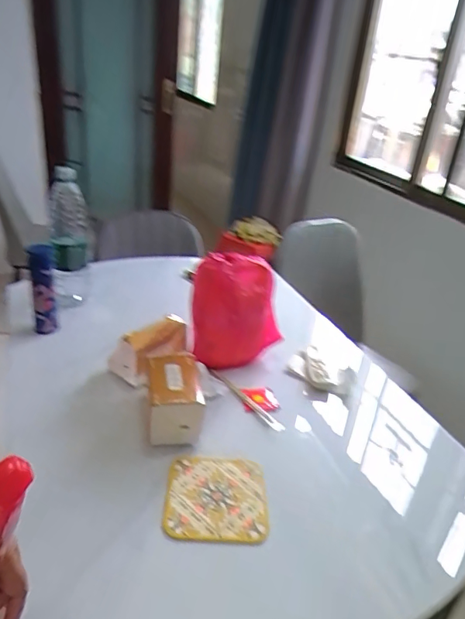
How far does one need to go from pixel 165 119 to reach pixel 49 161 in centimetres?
60.1

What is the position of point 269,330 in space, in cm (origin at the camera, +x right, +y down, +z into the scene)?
(7.9, 4.6, 105.3)

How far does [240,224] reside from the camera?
2.50 m

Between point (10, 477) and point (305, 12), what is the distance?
165.7 cm

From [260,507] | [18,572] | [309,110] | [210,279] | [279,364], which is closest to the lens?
[18,572]

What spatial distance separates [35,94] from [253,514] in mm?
2148

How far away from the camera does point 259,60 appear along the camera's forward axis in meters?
2.21

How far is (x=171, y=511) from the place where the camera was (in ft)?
2.32

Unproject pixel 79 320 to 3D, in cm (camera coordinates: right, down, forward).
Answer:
(-37.2, 2.7, 118.7)

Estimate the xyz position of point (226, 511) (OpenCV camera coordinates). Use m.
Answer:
(-0.009, 0.300, 0.724)

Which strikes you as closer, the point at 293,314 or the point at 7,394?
the point at 7,394

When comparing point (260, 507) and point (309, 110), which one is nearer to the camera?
point (260, 507)

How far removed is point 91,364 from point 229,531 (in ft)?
1.62

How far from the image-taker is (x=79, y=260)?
1160 millimetres

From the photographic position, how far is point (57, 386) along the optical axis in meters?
1.05

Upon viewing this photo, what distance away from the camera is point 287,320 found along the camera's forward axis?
4.568 feet

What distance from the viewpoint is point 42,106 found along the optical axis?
2.36 metres

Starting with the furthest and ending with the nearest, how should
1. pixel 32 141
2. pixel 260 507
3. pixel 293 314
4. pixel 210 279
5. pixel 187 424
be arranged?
pixel 32 141
pixel 293 314
pixel 210 279
pixel 187 424
pixel 260 507

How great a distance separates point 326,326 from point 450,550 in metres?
1.66

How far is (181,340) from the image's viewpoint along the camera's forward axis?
98.5cm

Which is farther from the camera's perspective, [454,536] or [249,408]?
[454,536]

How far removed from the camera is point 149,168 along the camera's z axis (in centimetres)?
238.3

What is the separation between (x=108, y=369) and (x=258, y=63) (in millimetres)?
1764
